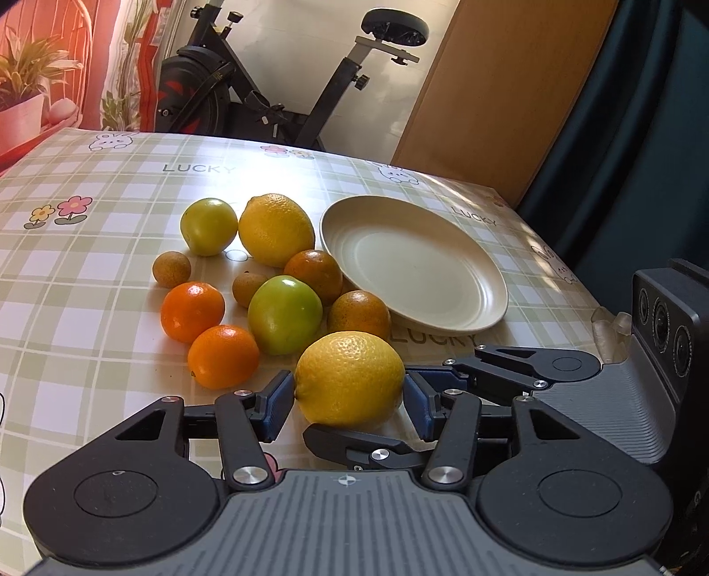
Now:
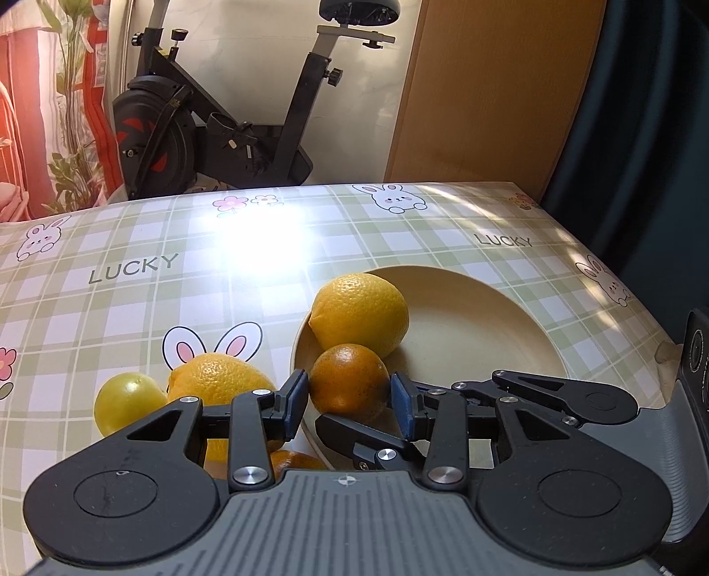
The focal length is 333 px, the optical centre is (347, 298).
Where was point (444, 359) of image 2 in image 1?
[416, 257]
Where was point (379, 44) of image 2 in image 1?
[405, 62]
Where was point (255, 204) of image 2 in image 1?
[293, 154]
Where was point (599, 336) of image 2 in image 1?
[541, 289]
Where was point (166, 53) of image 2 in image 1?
[219, 31]
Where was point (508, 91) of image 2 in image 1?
[500, 114]
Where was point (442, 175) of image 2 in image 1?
[436, 172]
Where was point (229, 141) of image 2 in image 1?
[262, 117]
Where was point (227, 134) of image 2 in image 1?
[263, 111]
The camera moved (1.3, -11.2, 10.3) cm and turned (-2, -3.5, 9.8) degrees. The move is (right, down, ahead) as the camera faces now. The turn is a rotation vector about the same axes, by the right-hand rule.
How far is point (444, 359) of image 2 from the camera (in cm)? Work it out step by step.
In image 1: (416, 257)
Lens distortion: small
With the camera's turn undone = (416, 257) rotated by (2, 3.5, -9.8) degrees = (429, 231)
Shift in y = 231 - 359 = -128 px
Pixels from centre = 231 - 298 = -67 px
Depth = (focal length × move down - pixels from centre × move ahead) / shift = (333 × (-11.2) - (-67) × 10.3) / (-128) = (-3729.6 - (-690.1)) / (-128) = -3039.5 / (-128) = 23.7 cm
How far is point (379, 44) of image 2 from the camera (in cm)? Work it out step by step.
In image 1: (405, 62)
Lens distortion: too large to triangulate
Estimated depth ≈ 67.2 cm
